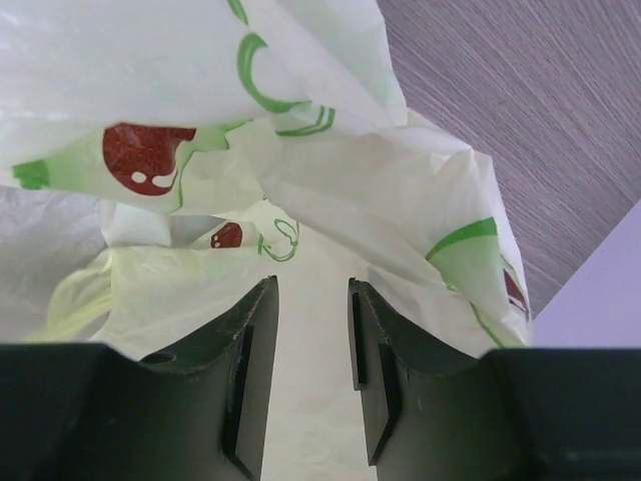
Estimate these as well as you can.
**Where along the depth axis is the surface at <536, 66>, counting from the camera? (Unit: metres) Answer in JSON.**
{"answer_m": 0.253}

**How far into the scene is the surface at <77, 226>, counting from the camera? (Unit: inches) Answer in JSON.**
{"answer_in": 7.6}

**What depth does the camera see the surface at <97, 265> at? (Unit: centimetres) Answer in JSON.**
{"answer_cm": 20.4}

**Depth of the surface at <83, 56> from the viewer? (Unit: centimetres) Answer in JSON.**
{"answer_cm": 15.7}

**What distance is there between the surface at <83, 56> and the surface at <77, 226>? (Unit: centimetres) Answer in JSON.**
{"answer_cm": 8.1}

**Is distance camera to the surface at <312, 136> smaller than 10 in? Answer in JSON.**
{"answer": true}

